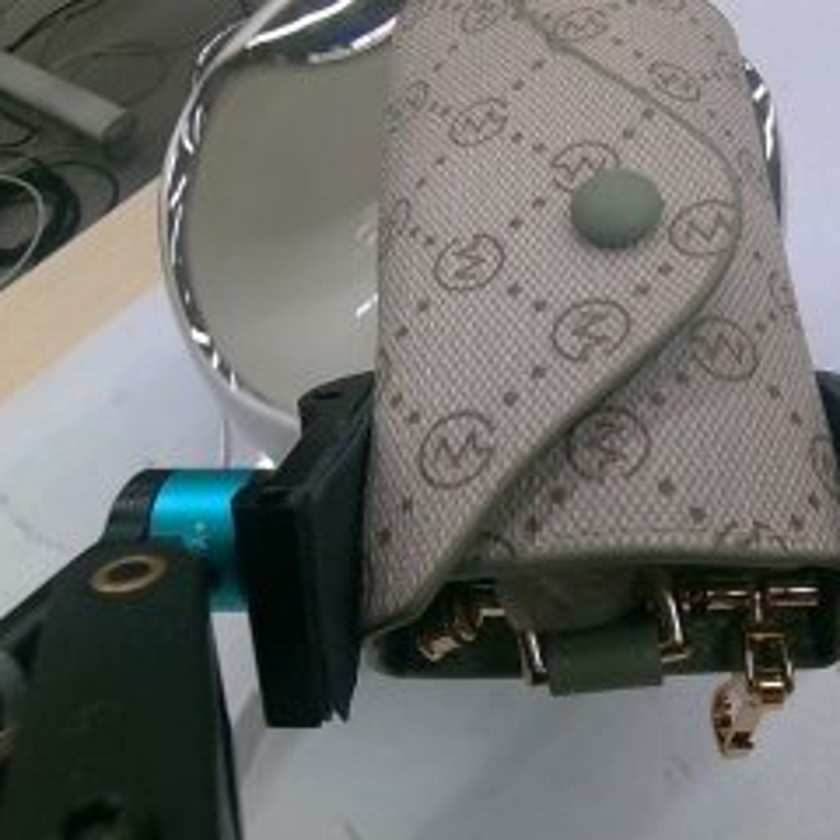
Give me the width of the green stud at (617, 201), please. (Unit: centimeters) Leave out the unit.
1.1

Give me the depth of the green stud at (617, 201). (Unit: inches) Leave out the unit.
3.4

